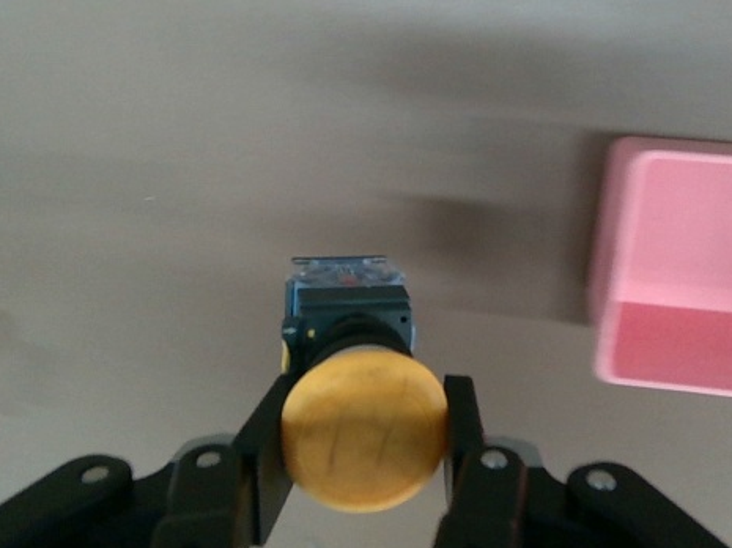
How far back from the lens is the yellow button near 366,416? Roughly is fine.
The camera is 13 cm from the yellow button near 366,416.
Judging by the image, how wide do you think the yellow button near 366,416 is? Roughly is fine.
Around 4 cm across.
